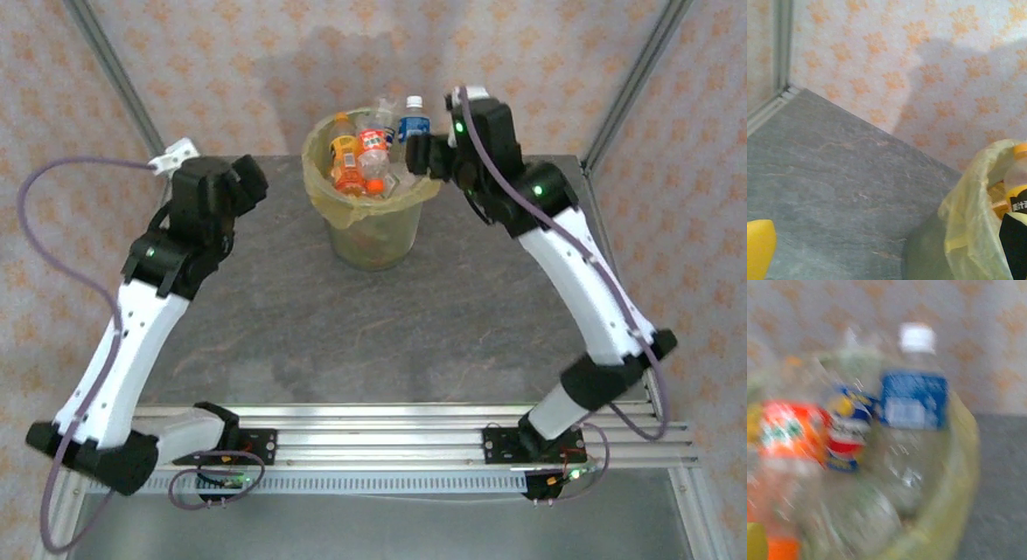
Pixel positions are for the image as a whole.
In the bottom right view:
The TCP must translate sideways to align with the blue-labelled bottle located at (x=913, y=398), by 0.012 m to the right.
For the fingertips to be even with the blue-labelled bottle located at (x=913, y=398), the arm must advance 0.170 m.
